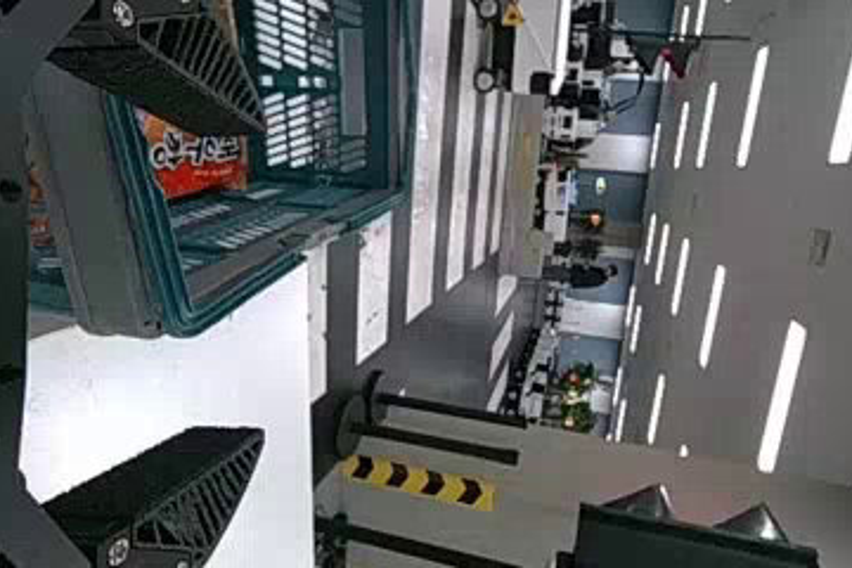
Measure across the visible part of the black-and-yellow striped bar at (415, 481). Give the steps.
Physical size ~ 78.7 cm
Endpoints: (344, 466), (494, 498)
Apparent size = sqrt((494 - 344)**2 + (498 - 466)**2) = 153 px
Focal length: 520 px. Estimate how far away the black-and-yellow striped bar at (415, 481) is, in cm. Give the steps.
Distance from the camera = focal length * physical size / apparent size = 520 * 78.7 / 153 = 267.5 cm
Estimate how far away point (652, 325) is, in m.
10.011
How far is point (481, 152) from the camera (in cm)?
483.3
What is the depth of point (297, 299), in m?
0.606
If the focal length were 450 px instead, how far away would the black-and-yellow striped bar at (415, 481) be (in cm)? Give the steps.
Distance from the camera = focal length * physical size / apparent size = 450 * 78.7 / 153 = 231.5 cm
